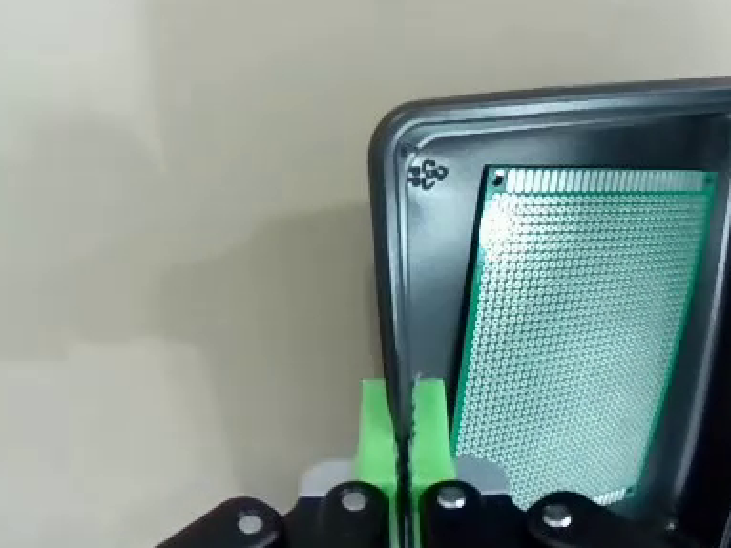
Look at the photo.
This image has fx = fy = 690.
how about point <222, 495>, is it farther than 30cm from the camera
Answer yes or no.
no
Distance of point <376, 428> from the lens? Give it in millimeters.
Point <376, 428> appears at a camera distance of 133mm.
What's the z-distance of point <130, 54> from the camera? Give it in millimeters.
The z-distance from the camera to point <130, 54> is 156mm.
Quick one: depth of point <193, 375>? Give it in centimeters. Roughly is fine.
Measured from the camera, point <193, 375> is 18cm away.
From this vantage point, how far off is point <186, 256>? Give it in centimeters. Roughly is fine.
Measured from the camera, point <186, 256> is 17cm away.
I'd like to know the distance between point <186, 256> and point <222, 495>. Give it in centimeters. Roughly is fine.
The vector from point <186, 256> to point <222, 495> has a length of 7cm.
